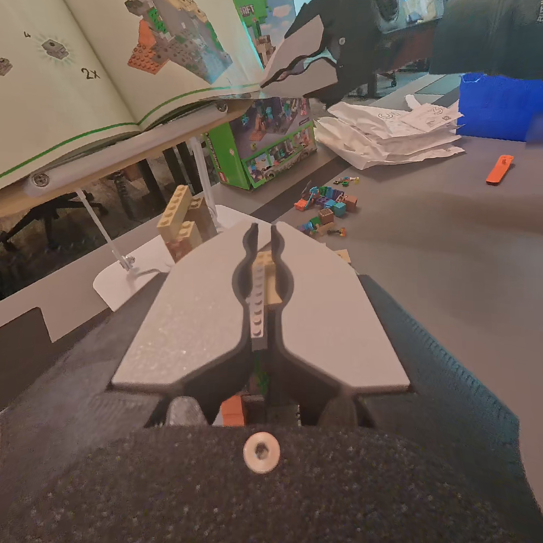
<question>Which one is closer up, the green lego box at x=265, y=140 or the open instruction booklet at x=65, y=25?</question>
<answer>The open instruction booklet is nearer the lens.</answer>
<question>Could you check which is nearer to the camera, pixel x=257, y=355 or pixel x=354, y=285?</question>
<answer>Pretty sure it's pixel x=354, y=285.</answer>
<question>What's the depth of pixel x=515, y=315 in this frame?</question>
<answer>Maybe 26.9 cm.</answer>
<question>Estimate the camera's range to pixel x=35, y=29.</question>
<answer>Estimated at 22.6 cm.</answer>
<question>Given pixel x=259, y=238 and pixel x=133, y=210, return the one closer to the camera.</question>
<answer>That's pixel x=259, y=238.</answer>
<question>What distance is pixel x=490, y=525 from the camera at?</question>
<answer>About 4.6 cm.</answer>
